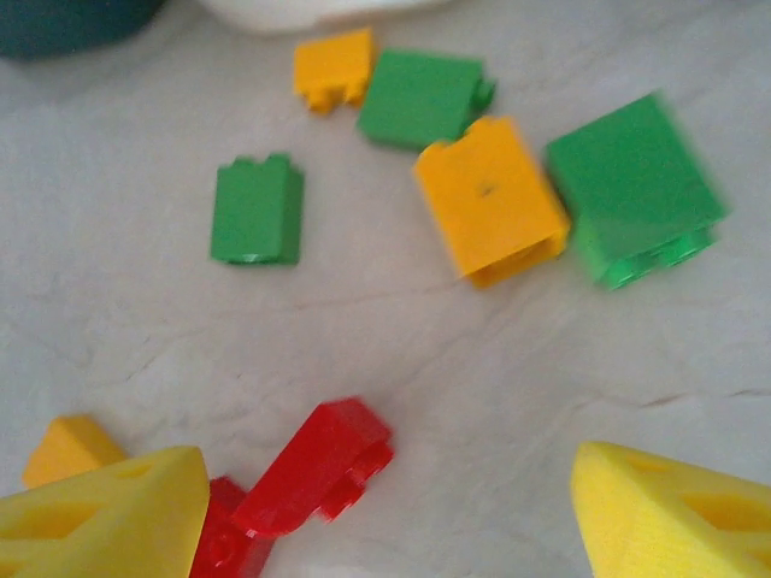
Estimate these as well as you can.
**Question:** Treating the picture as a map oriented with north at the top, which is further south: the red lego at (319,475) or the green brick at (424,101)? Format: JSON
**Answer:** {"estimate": "the red lego"}

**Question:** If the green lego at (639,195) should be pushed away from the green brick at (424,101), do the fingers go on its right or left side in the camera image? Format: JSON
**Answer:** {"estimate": "left"}

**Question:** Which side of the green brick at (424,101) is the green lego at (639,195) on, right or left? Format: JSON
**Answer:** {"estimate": "right"}

